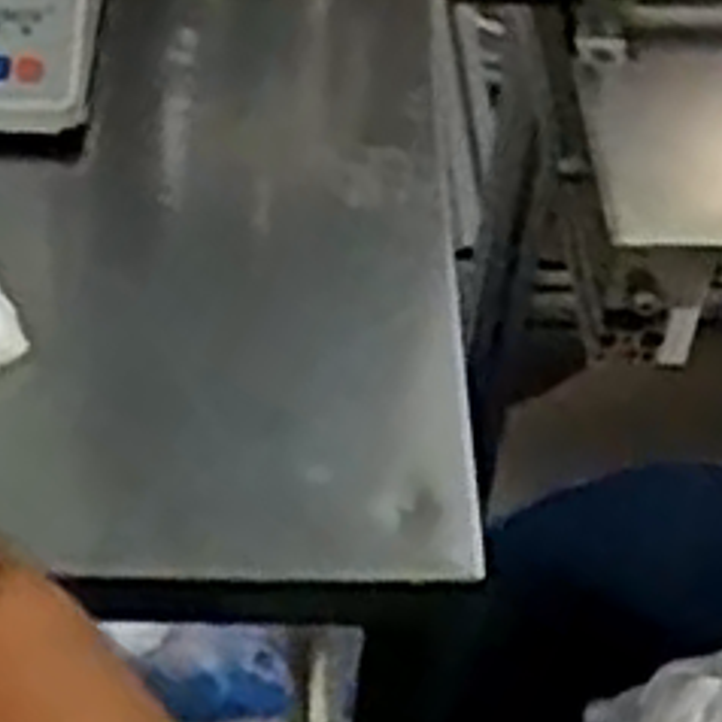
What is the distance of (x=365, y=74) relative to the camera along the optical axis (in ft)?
3.326

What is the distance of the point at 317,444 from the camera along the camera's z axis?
0.796 m

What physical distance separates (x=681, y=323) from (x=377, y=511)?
0.901 ft

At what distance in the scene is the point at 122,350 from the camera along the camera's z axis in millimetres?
847

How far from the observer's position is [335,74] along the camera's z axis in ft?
3.336

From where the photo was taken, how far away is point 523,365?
1.354 metres

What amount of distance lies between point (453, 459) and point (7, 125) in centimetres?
28.3

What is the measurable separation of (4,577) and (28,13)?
0.499 m

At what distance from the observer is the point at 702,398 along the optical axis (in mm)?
1847

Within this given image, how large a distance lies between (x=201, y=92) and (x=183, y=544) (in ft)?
1.183

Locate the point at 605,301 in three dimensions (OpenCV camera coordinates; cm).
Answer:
(12.7, -3.1, 95.1)

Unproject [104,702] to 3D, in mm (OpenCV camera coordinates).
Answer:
(-61, 81, 427)

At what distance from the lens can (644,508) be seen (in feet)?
4.195

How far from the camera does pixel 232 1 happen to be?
101.6 centimetres

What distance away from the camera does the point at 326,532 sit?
763 mm

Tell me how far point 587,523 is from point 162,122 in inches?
17.43

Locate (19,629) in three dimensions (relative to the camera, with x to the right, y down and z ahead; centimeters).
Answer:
(-8.4, 6.6, 44.3)

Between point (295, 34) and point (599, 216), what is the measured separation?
206 mm
